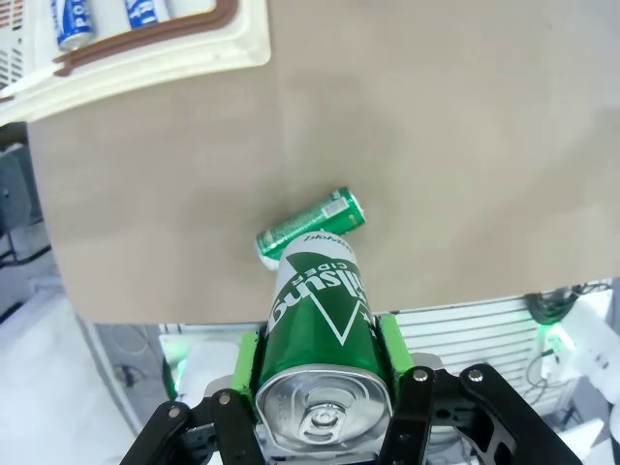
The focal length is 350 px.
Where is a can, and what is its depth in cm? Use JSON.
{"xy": [339, 213], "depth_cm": 39.6}
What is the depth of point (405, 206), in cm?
45.2
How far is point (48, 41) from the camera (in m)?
0.337
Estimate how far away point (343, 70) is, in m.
0.393
